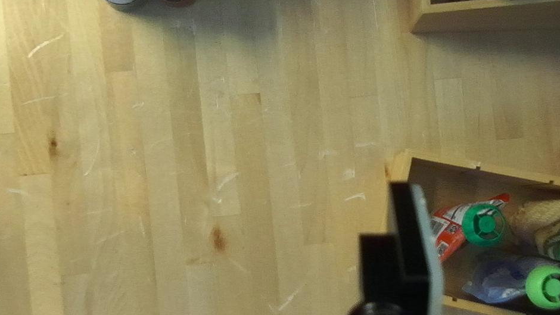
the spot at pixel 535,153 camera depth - 59.6cm
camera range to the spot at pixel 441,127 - 60.0cm
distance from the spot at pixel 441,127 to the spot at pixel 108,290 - 35.1cm
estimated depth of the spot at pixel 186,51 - 60.9cm
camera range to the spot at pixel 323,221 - 59.5cm
